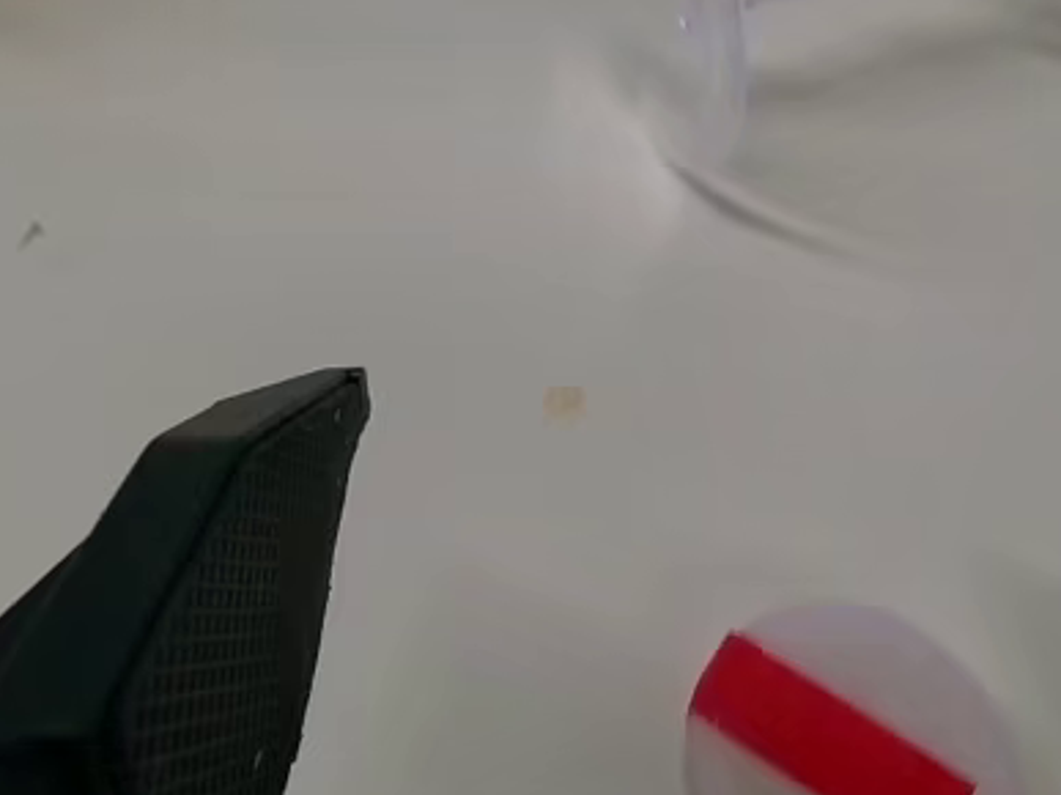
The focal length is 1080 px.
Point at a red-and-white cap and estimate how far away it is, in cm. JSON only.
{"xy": [848, 771], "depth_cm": 12.6}
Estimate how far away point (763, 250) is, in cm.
19.4
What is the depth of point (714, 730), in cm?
13.1
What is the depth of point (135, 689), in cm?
5.9
